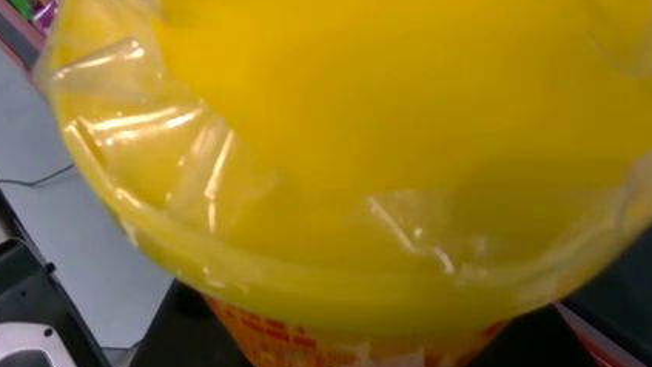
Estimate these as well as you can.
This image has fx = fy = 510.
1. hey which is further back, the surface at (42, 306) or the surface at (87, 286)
Given the surface at (42, 306) and the surface at (87, 286), the farther one from the lens is the surface at (87, 286).
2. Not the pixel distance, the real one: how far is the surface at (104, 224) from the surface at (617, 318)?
The 3D distance between the surface at (104, 224) and the surface at (617, 318) comes to 1.34 m.
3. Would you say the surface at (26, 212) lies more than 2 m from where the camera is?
No.
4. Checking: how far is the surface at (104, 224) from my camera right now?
Relative to the camera, the surface at (104, 224) sits at a depth of 1.34 m.
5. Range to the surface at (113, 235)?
The surface at (113, 235) lies at roughly 1.32 m from the camera.
